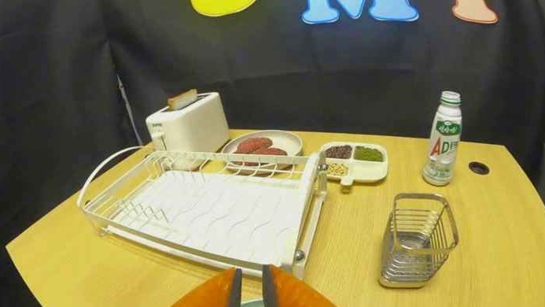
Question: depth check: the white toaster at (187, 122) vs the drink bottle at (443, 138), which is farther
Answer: the white toaster

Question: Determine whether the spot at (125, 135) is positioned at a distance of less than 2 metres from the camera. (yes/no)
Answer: yes

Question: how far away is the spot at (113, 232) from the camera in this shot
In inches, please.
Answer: 15.8 inches

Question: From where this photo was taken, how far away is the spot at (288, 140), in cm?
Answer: 67.8 centimetres

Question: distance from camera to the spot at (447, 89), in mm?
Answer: 619 millimetres

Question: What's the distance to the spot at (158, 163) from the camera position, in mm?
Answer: 588 millimetres

